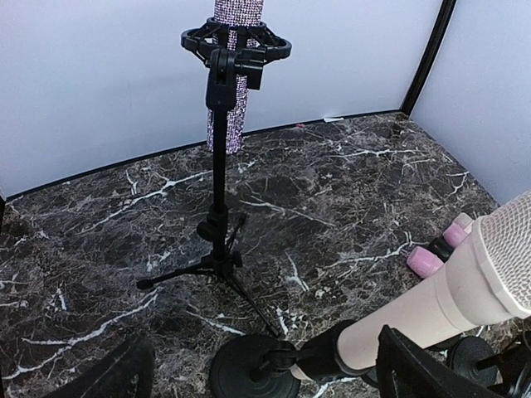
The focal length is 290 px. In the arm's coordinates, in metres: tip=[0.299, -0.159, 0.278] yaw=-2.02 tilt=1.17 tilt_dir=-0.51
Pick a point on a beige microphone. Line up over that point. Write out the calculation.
Beige microphone: pixel (482, 286)
Spot straight below the gripper: (235, 395)
Offset right in the picture ≈ 0.078 m
Offset up in the picture ≈ 0.008 m
Picture right, in the arm's axes = (cos(yaw), sin(yaw)) = (cos(-2.02), sin(-2.02)) = (-0.434, -0.901)
Picture up, in the arm's axes = (-sin(yaw), cos(yaw)) = (0.901, -0.434)
Move = offset right × picture right + offset up × picture up = 0.078 × (-0.434, -0.901) + 0.008 × (0.901, -0.434) = (-0.027, -0.074) m
Goal = tip + move = (0.299, -0.159) + (-0.027, -0.074) = (0.272, -0.233) m
Distance to move = √((-0.027)² + (-0.074)²) = 0.079 m
Lined up to begin with (within 0.02 m)? 0.079 ≥ 0.02, so no
